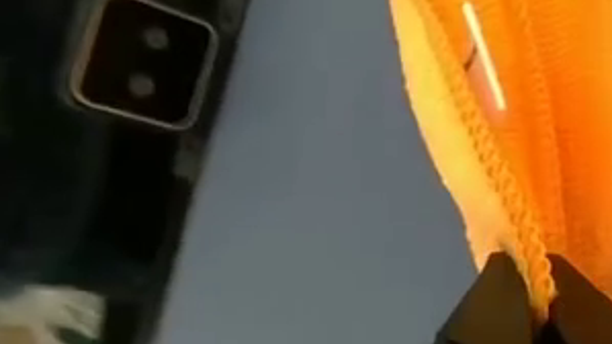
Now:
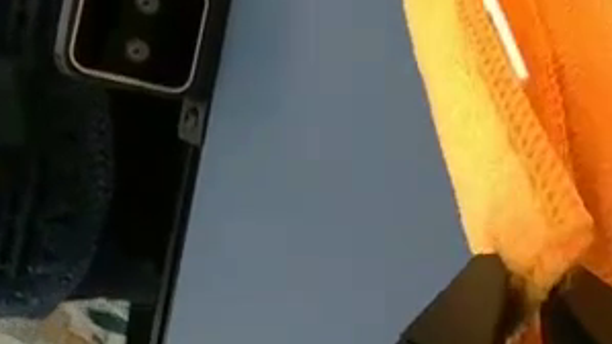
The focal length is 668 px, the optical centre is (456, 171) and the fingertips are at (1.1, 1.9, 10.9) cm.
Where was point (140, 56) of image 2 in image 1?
[143, 91]
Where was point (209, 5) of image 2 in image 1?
[217, 45]
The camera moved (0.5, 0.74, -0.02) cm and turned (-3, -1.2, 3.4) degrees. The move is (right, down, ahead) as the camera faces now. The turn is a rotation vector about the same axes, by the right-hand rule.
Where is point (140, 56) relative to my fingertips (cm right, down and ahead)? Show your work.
Match in image 1: (143, 91)
Lens distortion: small, but the point shifts too little to triangulate reliably
Estimated depth ≈ 24.3 cm
Right of the camera = (x − centre x) × depth ÷ focal length = (140 − 456) × 24.3 ÷ 668 = -11.5 cm
Down from the camera = (y − centre y) × depth ÷ focal length = (56 − 171) × 24.3 ÷ 668 = -4.2 cm
Offset = (right, down, depth) − fingertips = (-11.5, -4.2, 24.3) − (1.1, 1.9, 10.9) = (-12.6, -6.1, 13.4) cm
Would closing now pinch that exact spot? no
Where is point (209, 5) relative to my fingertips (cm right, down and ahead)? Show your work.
Match in image 1: (217, 45)
Lens distortion: small
Corrected for the turn = (217, 45) rotated by (3, 1.2, -3.4) degrees = (222, 24)
Parallax in y = 24 − 5 = 19 px
Pixels from centre = 24 − 171 = -147 px
Depth = (focal length × move down − pixels from centre × move ahead) ÷ parallax = (668 × 0.74 − (-147) × (-0.02)) ÷ 19 = (494.32 − 2.94) ÷ 19 = 491.38 ÷ 19 = 25.9 cm
Right of the camera = (x − centre x) × depth ÷ focal length = (209 − 456) × 25.9 ÷ 668 = -9.6 cm
Down from the camera = (y − centre y) × depth ÷ focal length = (5 − 171) × 25.9 ÷ 668 = -6.4 cm
Offset = (right, down, depth) − fingertips = (-9.6, -6.4, 25.9) − (1.1, 1.9, 10.9) = (-10.7, -8.3, 15.0) cm
Would closing now pinch that exact spot? no
